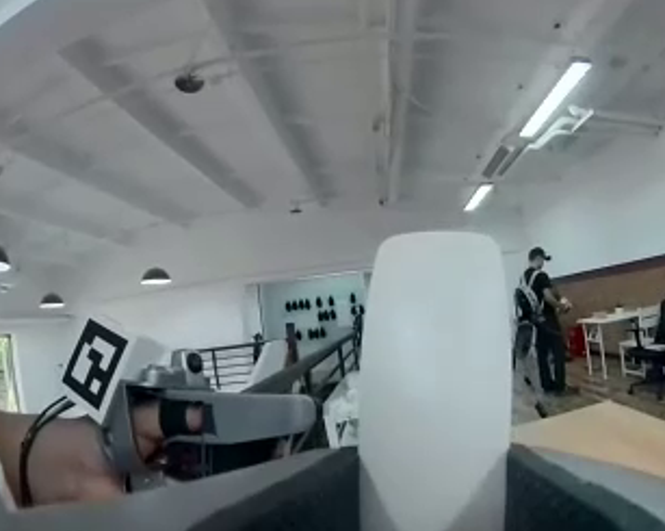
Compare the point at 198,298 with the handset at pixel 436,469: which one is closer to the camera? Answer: The handset at pixel 436,469.
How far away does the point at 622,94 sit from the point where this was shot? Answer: 7.8 ft.
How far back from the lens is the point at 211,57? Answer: 9.5 ft.
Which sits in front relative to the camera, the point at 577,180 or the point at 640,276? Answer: The point at 640,276.
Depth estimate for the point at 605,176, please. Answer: 10.8 ft.
